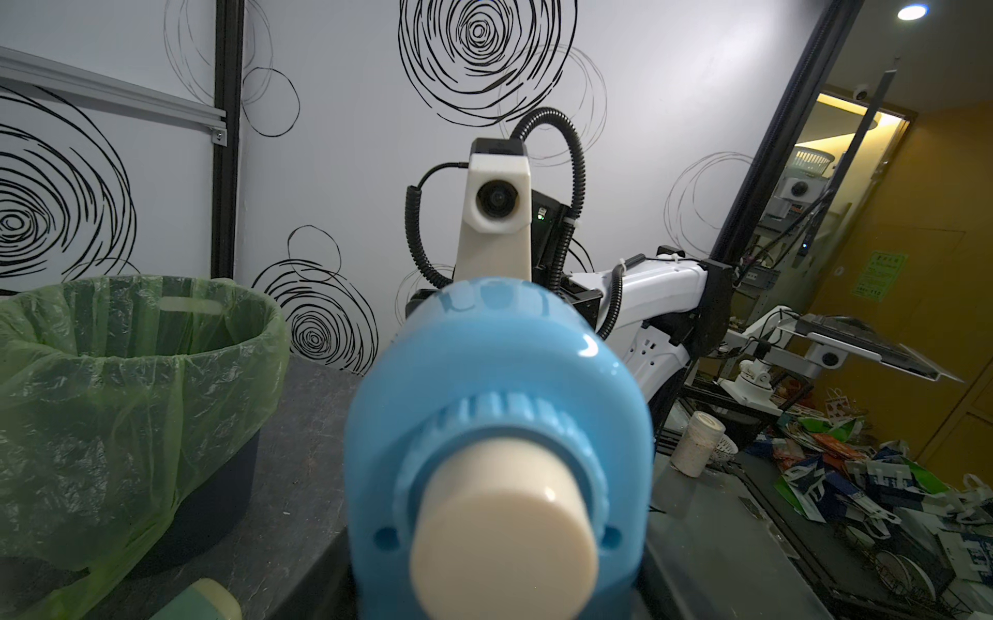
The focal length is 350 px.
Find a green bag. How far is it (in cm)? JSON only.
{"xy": [143, 365], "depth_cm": 26.9}
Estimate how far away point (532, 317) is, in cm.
6.0
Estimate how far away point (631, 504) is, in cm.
6.3
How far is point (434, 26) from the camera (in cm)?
62.8
